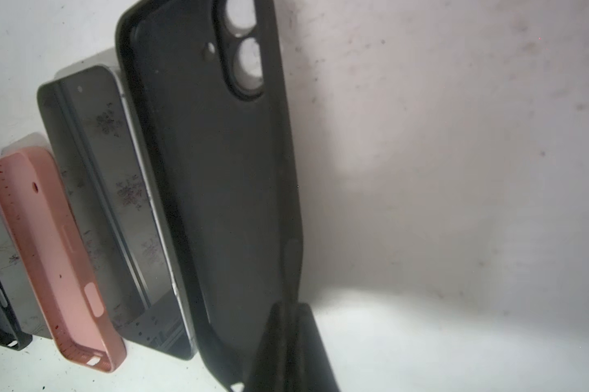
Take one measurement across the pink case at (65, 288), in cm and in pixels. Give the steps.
Physical size ~ 15.4 cm
Endpoints: (14, 151), (95, 368)
Size in pixels = sqrt((95 - 14)**2 + (368 - 151)**2) = 232 px
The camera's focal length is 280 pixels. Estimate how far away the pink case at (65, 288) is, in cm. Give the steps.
Distance = focal length * physical size / size in pixels = 280 * 15.4 / 232 = 18.6 cm
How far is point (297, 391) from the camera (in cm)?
6.1
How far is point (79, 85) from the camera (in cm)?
13.3
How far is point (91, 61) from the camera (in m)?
0.133
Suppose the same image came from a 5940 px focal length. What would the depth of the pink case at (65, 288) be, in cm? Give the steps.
Distance = focal length * physical size / size in pixels = 5940 * 15.4 / 232 = 394.3 cm
